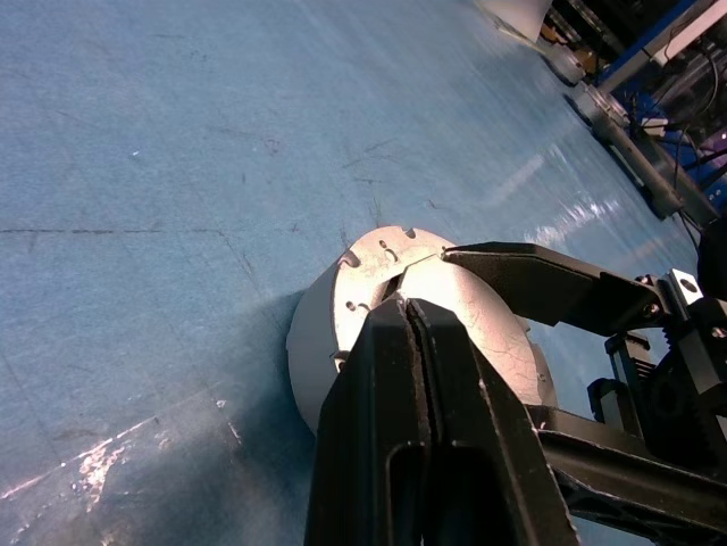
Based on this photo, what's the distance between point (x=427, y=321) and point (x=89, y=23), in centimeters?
They're about 18.6 cm apart.
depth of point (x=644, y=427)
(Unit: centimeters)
Depth: 13.6 cm.
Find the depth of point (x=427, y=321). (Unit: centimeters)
I'd say 8.3 cm.
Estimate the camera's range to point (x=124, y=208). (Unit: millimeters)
Point (x=124, y=208) sits about 137 mm away.
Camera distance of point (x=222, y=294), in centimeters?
About 14.1 cm from the camera.
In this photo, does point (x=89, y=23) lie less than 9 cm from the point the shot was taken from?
No.
